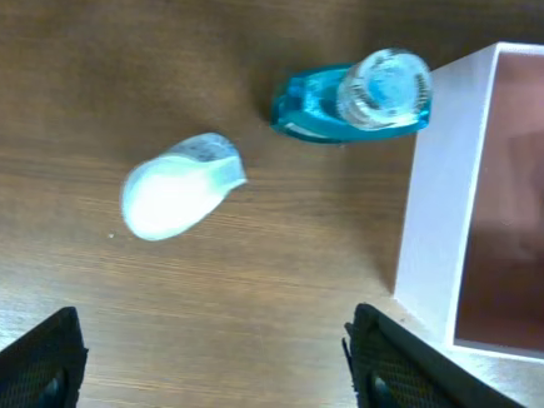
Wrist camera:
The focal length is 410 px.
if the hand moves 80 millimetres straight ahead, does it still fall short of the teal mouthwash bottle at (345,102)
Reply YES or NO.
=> YES
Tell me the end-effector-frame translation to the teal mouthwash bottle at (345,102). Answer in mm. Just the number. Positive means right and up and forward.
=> +57, +26, +107
